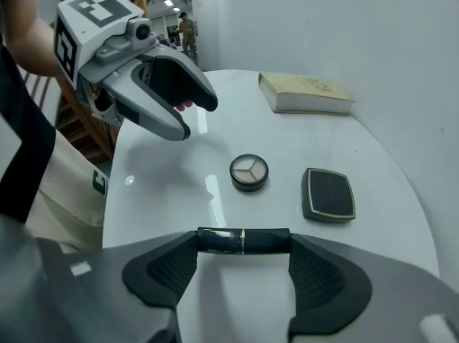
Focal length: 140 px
Find a round eyeshadow compact. Give the pixel, then the depth in cm. Answer: <249, 171>, 16.8 centimeters
Where in the image can you see the black square compact? Answer: <328, 193>
